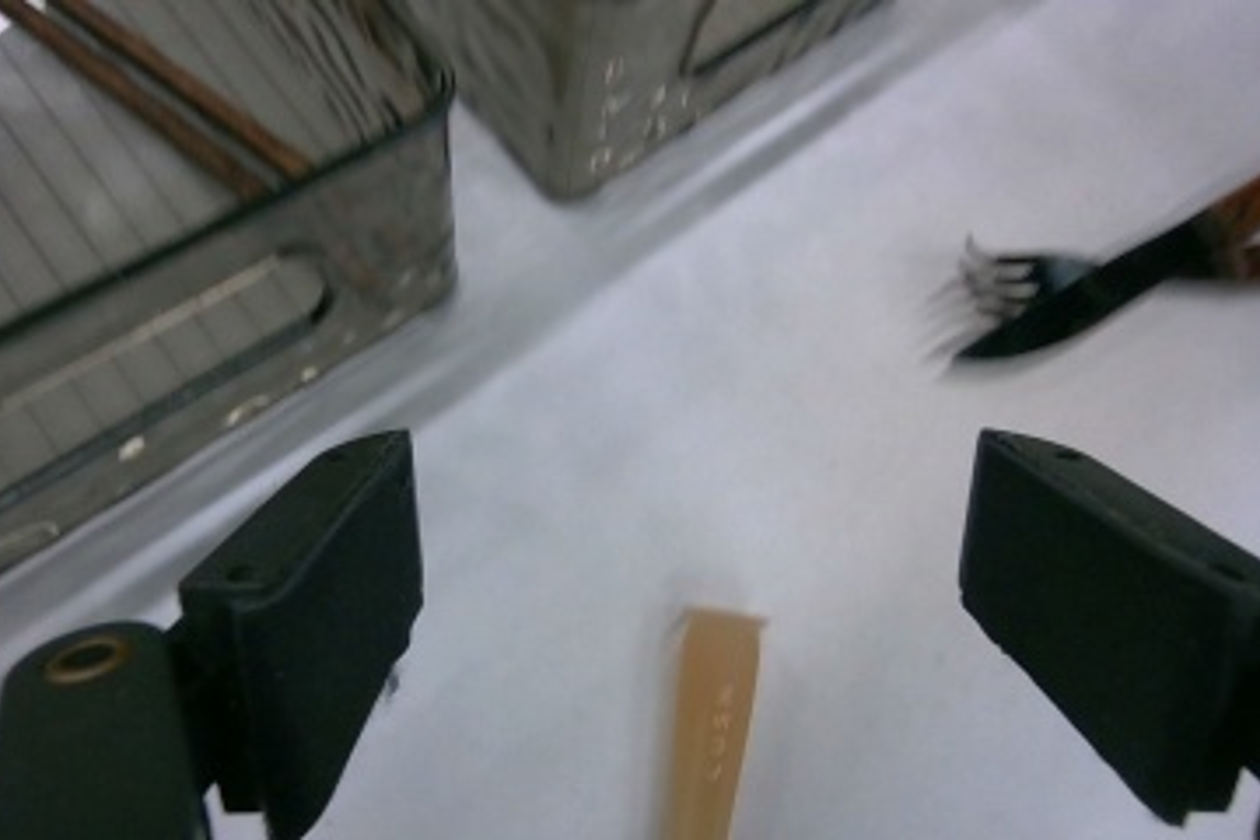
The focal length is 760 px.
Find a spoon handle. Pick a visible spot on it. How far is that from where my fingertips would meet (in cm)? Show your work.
Where the fingertips would meet: at (697, 470), depth ≈ 11.4 cm
Spoon handle: at (715, 719), depth ≈ 17.0 cm
Forward = object depth - fingertip depth = 17.0 - 11.4 = 5.6 cm
Right of the fingertips ≈ 0.9 cm
Down from the fingertips ≈ 6.0 cm
Distance = √(forward² + right² + down²) = √(5.6² + 0.9² + 6.0²) = 8.3 cm
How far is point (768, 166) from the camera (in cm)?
22.9
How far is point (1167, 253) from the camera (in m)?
0.23
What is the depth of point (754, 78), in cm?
22.7
